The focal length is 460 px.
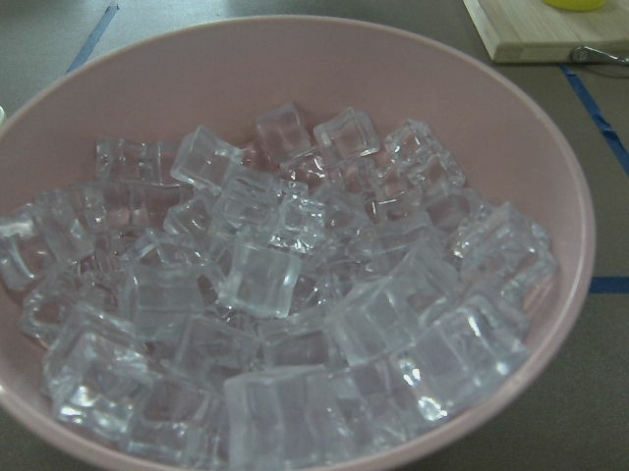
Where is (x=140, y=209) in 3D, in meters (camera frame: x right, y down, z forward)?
(-0.076, -0.013, 0.200)

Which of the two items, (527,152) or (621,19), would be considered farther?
(621,19)

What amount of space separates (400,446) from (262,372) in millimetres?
40

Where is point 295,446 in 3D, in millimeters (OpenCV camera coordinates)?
(-5, 49, 108)

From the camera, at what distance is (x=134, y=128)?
209 mm

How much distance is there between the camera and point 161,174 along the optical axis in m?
0.21

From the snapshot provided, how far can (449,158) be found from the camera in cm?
20.9

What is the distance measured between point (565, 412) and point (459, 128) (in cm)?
13.3

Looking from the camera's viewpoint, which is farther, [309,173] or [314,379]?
[309,173]

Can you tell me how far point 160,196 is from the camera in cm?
20.4

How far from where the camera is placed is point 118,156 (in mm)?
200

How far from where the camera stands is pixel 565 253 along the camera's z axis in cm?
14.2

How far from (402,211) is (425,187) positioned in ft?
0.05

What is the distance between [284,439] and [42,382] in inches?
2.74

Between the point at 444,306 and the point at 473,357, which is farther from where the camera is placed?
the point at 444,306

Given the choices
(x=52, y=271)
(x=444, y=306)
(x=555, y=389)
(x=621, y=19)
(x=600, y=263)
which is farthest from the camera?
(x=621, y=19)

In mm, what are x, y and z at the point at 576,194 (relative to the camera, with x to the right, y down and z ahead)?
(86, -14, 150)

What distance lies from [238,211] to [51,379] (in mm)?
100

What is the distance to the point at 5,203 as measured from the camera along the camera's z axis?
161 mm

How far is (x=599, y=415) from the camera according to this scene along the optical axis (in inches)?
7.75

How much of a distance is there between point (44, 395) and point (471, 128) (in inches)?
7.36

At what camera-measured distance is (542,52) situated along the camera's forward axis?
0.37 metres

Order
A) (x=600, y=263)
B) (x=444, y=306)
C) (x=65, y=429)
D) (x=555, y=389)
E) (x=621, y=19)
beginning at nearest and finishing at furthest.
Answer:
(x=65, y=429) → (x=444, y=306) → (x=555, y=389) → (x=600, y=263) → (x=621, y=19)
